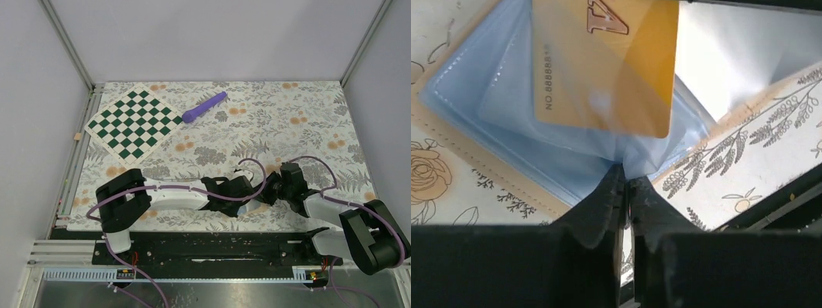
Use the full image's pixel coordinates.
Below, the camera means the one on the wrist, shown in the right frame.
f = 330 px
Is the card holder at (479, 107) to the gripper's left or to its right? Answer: Left.
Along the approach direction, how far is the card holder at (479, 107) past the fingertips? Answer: About 12 mm.
